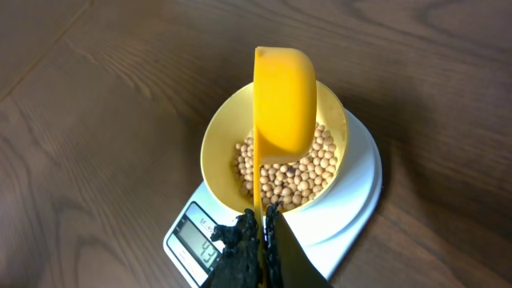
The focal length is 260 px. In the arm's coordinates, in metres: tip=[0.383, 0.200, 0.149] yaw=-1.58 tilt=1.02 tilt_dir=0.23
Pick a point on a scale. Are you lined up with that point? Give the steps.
Scale: at (328, 224)
Going straight down, the gripper lands at: (316, 271)
Error right in the image ≈ 0.016 m
Error up in the image ≈ 0.030 m
Image right, in the arm's axes = (cos(yaw), sin(yaw)) = (cos(-1.58), sin(-1.58)) = (-0.009, -1.000)
Image up, in the arm's axes = (-sin(yaw), cos(yaw)) = (1.000, -0.009)
Move = error right × image right + error up × image up = 0.016 × (-0.009, -1.000) + 0.030 × (1.000, -0.009) = (0.030, -0.016) m
Target = tip + move = (0.383, 0.200) + (0.030, -0.016) = (0.413, 0.184) m
Distance to move = √(0.030² + (-0.016)²) = 0.034 m
Lined up (within 0.02 m)? 0.034 ≥ 0.02, so no
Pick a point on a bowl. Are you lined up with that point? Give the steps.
Bowl: at (230, 127)
Going straight down, the gripper lands at: (316, 271)
Error right in the image ≈ -0.056 m
Error up in the image ≈ 0.116 m
Image right, in the arm's axes = (cos(yaw), sin(yaw)) = (cos(-1.58), sin(-1.58)) = (-0.009, -1.000)
Image up, in the arm's axes = (-sin(yaw), cos(yaw)) = (1.000, -0.009)
Move = error right × image right + error up × image up = -0.056 × (-0.009, -1.000) + 0.116 × (1.000, -0.009) = (0.117, 0.055) m
Target = tip + move = (0.383, 0.200) + (0.117, 0.055) = (0.500, 0.255) m
Distance to move = √(0.117² + 0.055²) = 0.129 m
Lined up (within 0.02 m)? 0.129 ≥ 0.02, so no
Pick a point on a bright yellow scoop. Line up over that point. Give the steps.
Bright yellow scoop: at (285, 79)
Going straight down, the gripper lands at: (316, 271)
Error right in the image ≈ 0.018 m (measured parallel to the ground, though from here the point appears left of the landing spot)
Error up in the image ≈ 0.063 m
Image right, in the arm's axes = (cos(yaw), sin(yaw)) = (cos(-1.58), sin(-1.58)) = (-0.009, -1.000)
Image up, in the arm's axes = (-sin(yaw), cos(yaw)) = (1.000, -0.009)
Move = error right × image right + error up × image up = 0.018 × (-0.009, -1.000) + 0.063 × (1.000, -0.009) = (0.063, -0.019) m
Target = tip + move = (0.383, 0.200) + (0.063, -0.019) = (0.446, 0.181) m
Distance to move = √(0.063² + (-0.019)²) = 0.066 m
Lined up before moving (within 0.02 m)? 0.066 ≥ 0.02, so no
